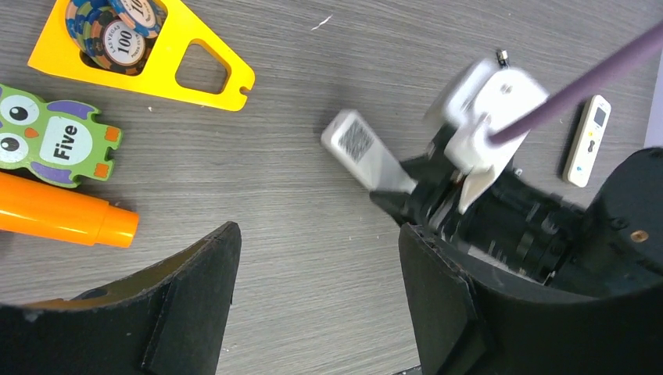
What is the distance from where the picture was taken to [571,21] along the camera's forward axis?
0.464 meters

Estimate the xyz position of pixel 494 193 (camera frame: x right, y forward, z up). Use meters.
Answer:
(0.106, 0.219, -0.003)

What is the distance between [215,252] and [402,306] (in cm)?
32.6

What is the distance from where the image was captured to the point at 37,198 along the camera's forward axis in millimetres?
199

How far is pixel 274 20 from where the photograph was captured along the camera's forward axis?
27.6 cm

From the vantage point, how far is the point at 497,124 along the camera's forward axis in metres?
0.163

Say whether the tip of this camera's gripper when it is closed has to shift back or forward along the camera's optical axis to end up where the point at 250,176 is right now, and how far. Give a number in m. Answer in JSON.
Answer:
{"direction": "forward", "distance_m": 0.137}

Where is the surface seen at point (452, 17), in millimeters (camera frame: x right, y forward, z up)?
(131, 363, 185)

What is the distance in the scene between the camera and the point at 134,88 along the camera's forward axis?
8.85 inches

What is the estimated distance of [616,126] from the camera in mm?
566

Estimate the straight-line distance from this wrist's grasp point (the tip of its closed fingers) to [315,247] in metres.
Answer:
0.181

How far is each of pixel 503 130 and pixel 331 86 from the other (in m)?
0.182

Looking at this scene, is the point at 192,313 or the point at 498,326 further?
the point at 192,313

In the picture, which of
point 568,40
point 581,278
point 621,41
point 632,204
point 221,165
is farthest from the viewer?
point 621,41

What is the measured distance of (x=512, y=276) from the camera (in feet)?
0.285

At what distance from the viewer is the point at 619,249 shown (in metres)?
0.155

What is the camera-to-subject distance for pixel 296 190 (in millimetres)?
308

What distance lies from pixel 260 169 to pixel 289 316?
14.6 cm

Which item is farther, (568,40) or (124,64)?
(568,40)

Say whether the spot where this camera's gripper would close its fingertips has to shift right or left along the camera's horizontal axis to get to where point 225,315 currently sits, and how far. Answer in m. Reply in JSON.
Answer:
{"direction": "left", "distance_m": 0.036}

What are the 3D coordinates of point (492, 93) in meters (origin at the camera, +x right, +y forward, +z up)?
(0.078, 0.163, 0.046)

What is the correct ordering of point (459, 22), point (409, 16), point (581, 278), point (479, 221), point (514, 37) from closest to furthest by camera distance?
point (581, 278)
point (479, 221)
point (409, 16)
point (459, 22)
point (514, 37)

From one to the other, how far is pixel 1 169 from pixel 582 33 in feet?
2.165

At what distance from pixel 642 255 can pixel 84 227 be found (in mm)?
298

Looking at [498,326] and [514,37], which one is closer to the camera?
[498,326]

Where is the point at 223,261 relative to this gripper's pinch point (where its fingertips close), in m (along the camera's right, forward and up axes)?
(-0.036, -0.028, -0.008)

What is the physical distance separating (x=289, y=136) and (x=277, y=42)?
0.256 feet
